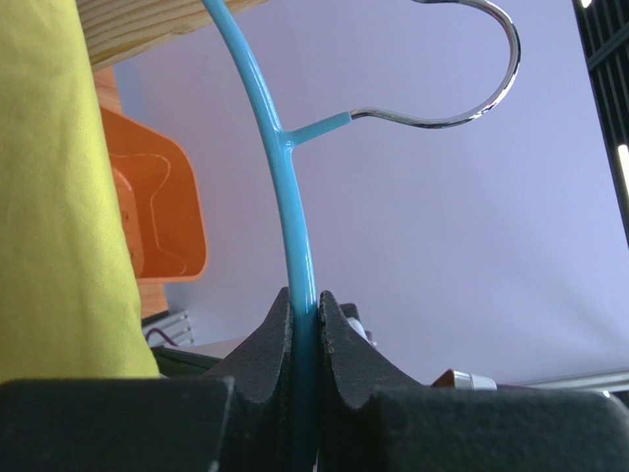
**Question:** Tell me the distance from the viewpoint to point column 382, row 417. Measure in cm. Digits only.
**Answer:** 3.2

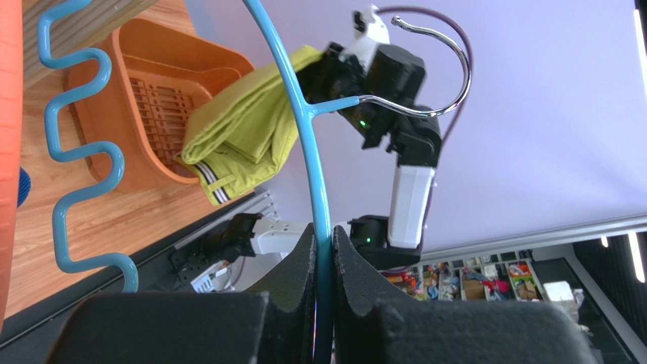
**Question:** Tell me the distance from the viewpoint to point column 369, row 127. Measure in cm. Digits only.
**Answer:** 44.7

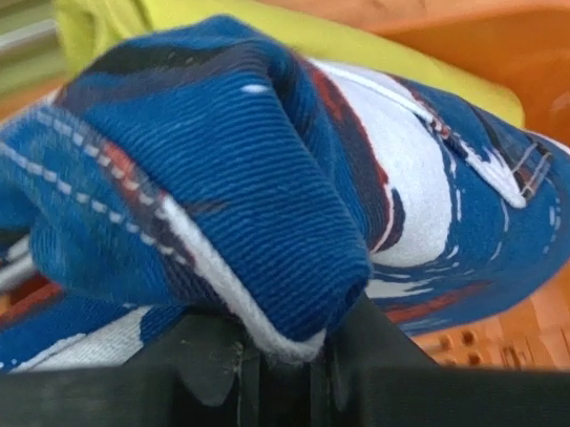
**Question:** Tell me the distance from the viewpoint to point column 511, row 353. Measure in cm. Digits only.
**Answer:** 47.6

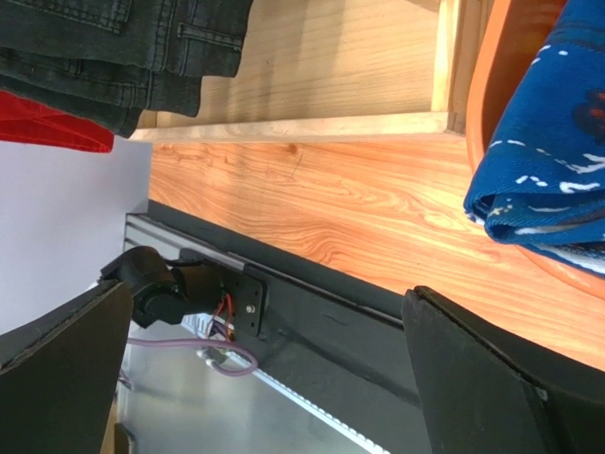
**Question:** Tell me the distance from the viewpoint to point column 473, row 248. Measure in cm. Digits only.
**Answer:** 42.9

